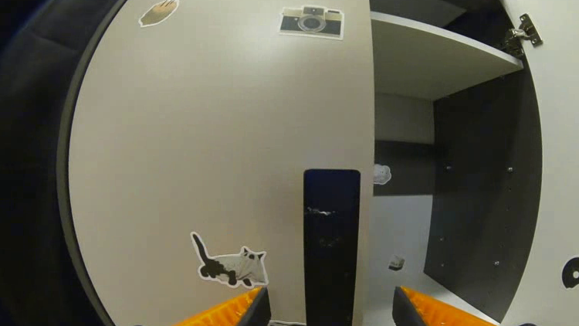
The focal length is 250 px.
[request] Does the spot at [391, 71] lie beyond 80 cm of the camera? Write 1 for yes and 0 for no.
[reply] 0
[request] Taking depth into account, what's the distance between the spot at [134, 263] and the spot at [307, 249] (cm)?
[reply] 14.9
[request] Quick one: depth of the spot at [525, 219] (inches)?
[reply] 8.7
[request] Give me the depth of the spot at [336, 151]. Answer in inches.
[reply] 6.3
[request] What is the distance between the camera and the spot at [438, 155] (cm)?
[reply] 44.8
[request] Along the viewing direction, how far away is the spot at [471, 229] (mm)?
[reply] 336
